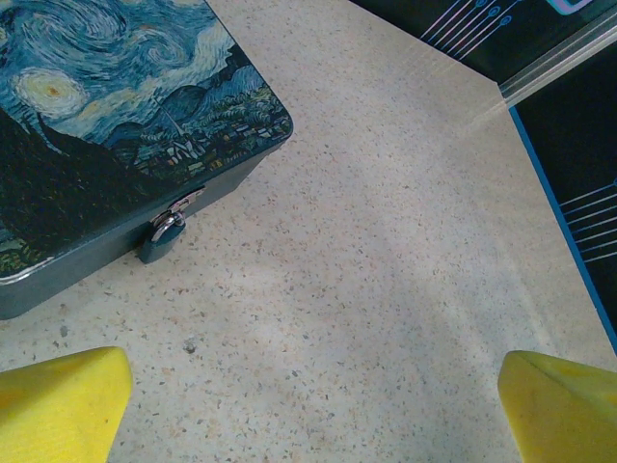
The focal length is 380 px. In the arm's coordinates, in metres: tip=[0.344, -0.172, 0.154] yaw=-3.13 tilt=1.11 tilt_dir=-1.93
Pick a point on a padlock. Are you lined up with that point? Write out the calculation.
Padlock: at (162, 236)
Where the gripper would land, going straight down: (153, 404)
Gap right in the image ≈ -0.020 m, after correcting for the viewing angle (in raw pixels, the point is right of the landing spot)
Gap up in the image ≈ 0.080 m
Image right, in the arm's axes = (cos(yaw), sin(yaw)) = (cos(-3.13), sin(-3.13)) = (-1.000, -0.012)
Image up, in the arm's axes = (-sin(yaw), cos(yaw)) = (0.012, -1.000)
Move = gap right × image right + gap up × image up = -0.020 × (-1.000, -0.012) + 0.080 × (0.012, -1.000) = (0.021, -0.080) m
New position = tip + move = (0.344, -0.172) + (0.021, -0.080) = (0.365, -0.252) m
Distance to move = √(0.021² + (-0.080)²) = 0.083 m
Lined up (within 0.02 m)? 0.083 ≥ 0.02, so no
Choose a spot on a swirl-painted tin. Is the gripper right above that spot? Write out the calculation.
Swirl-painted tin: at (96, 145)
Where the gripper would land, going straight down: (153, 404)
Gap right in the image ≈ -0.062 m
Gap up in the image ≈ 0.090 m
Image right, in the arm's axes = (cos(yaw), sin(yaw)) = (cos(-3.13), sin(-3.13)) = (-1.000, -0.012)
Image up, in the arm's axes = (-sin(yaw), cos(yaw)) = (0.012, -1.000)
Move = gap right × image right + gap up × image up = -0.062 × (-1.000, -0.012) + 0.090 × (0.012, -1.000) = (0.063, -0.089) m
New position = tip + move = (0.344, -0.172) + (0.063, -0.089) = (0.407, -0.261) m
Distance to move = √(0.063² + (-0.089)²) = 0.109 m
Lined up (within 0.02 m)? 0.109 ≥ 0.02, so no
